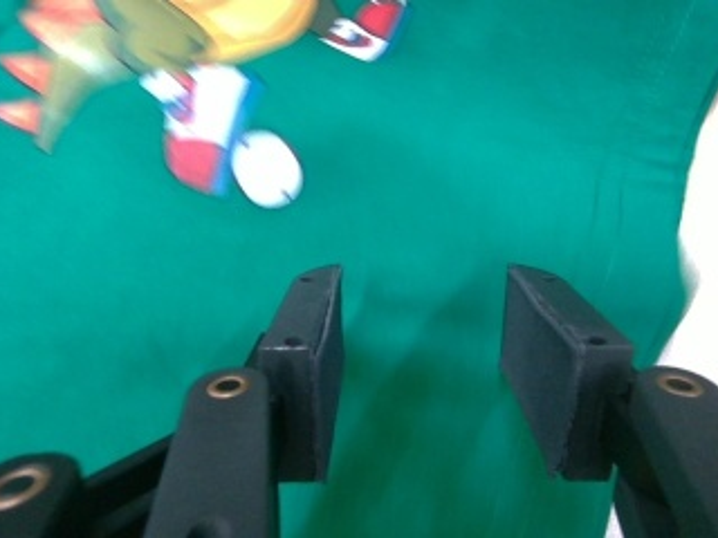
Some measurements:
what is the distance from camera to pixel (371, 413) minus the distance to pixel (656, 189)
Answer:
about -3.6 centimeters
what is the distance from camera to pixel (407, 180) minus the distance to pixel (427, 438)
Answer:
about 4.3 centimeters
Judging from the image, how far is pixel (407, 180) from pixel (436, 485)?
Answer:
about 8.1 centimeters
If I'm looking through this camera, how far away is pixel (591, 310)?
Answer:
about 7.7 centimeters
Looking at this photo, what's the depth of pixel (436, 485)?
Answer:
about 9.2 centimeters
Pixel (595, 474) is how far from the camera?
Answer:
about 7.2 centimeters
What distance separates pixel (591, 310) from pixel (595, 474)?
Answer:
about 2.5 centimeters
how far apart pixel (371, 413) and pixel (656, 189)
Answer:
about 10.4 centimeters
